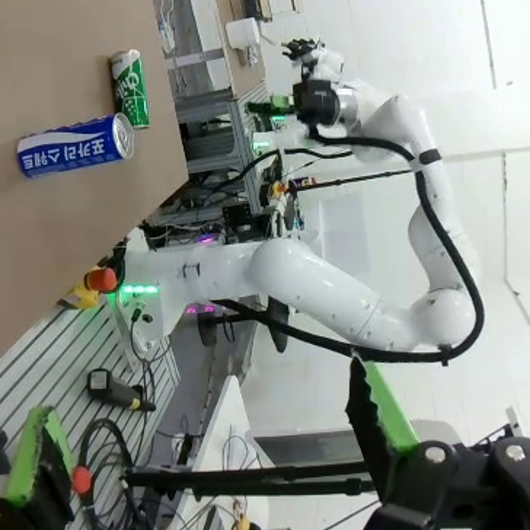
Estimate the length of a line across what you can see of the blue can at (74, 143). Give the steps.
True size ~ 4.7 cm
Opposite edges: (70, 126), (80, 166)
Apparent size = sqrt((80 - 70)**2 + (166 - 126)**2) = 41 px
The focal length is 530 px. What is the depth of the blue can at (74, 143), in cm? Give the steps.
Distance = focal length * true size / apparent size = 530 * 4.7 / 41 = 60.8 cm
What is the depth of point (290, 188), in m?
3.357
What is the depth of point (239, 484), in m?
0.738
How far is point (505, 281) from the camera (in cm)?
407.0
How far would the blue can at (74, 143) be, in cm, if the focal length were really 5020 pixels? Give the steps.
Distance = focal length * true size / apparent size = 5020 * 4.7 / 41 = 575.5 cm
